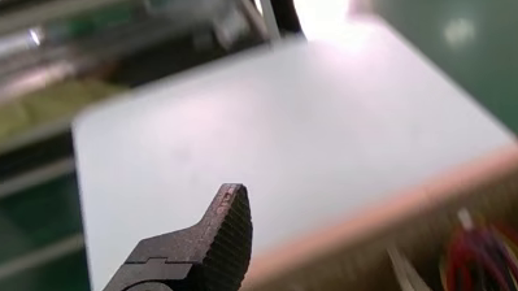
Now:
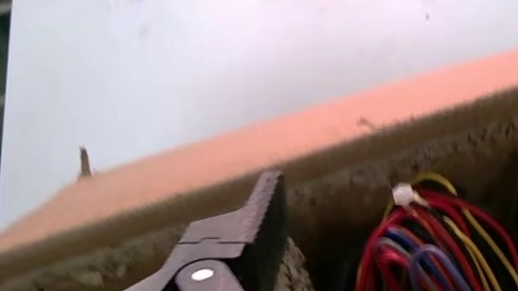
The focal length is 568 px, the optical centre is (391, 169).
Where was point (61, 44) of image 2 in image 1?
[127, 197]
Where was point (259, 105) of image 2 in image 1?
[298, 223]
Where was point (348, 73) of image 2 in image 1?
[364, 191]
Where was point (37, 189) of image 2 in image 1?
out of view
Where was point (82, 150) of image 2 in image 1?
hidden
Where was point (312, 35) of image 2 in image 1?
[330, 166]
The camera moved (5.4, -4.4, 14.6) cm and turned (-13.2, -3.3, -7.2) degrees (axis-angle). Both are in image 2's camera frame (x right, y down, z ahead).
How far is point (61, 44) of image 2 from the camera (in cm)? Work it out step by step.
In image 1: (127, 197)
Lens distortion: small
Without the rotation = (127, 197) rotated by (13.2, 3.3, 7.2) degrees = (167, 35)
Parallax in x = 167 - 61 = 106 px
Pixels from centre = 167 - 391 = -224 px
Depth = (focal length * move right - pixels from centre * move ahead) / parallax = (568 * 5.4 - (-224) * 14.6) / 106 = (3067.2 - (-3270.4)) / 106 = 6337.6 / 106 = 59.8 cm
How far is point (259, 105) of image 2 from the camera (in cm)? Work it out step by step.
In image 1: (298, 223)
Lens distortion: small
Without the rotation = (298, 223) rotated by (13.2, 3.3, 7.2) degrees = (333, 82)
Parallax in x = 333 - 259 = 74 px
Pixels from centre = 333 - 391 = -58 px
Depth = (focal length * move right - pixels from centre * move ahead) / parallax = (568 * 5.4 - (-58) * 14.6) / 74 = (3067.2 - (-846.8)) / 74 = 3914 / 74 = 52.9 cm
